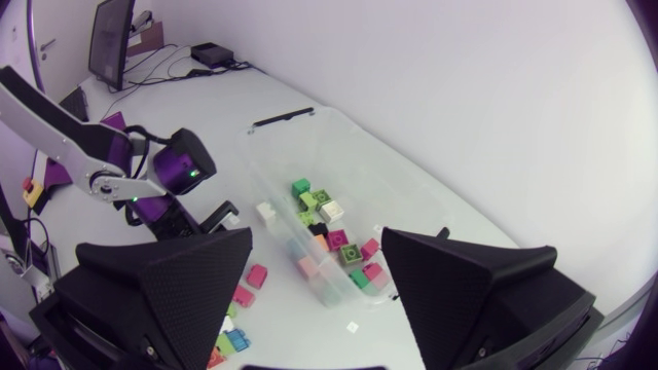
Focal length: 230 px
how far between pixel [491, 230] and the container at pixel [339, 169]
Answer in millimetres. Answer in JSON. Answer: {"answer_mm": 474}
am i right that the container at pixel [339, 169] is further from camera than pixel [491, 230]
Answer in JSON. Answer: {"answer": false}
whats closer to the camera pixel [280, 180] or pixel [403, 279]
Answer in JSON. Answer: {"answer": "pixel [403, 279]"}
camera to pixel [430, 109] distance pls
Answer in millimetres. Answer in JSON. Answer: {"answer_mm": 539}
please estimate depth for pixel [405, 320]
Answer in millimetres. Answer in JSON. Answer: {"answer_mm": 328}
